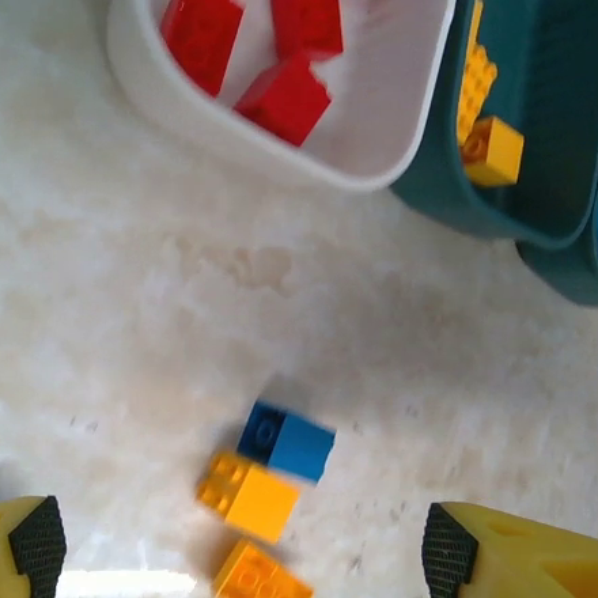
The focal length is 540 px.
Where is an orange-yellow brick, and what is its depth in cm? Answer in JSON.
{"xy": [253, 581], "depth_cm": 29.3}
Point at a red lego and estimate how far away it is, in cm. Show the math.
Location: (286, 101)
Endpoints: (260, 75), (319, 118)
Apparent span = √((319 - 260)² + (118 - 75)²) = 73 px
Real span ≈ 3.8 cm
Depth = focal length × real span / apparent span = 540 × 3.8 / 73 = 28.1 cm
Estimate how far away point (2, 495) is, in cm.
23.9
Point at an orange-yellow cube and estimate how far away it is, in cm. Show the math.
Location: (491, 150)
Endpoints: (485, 186), (497, 118)
Apparent span = √((497 - 485)² + (186 - 118)²) = 69 px
Real span ≈ 4.8 cm
Depth = focal length × real span / apparent span = 540 × 4.8 / 69 = 37.6 cm
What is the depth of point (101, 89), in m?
0.251
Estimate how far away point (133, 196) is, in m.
0.263
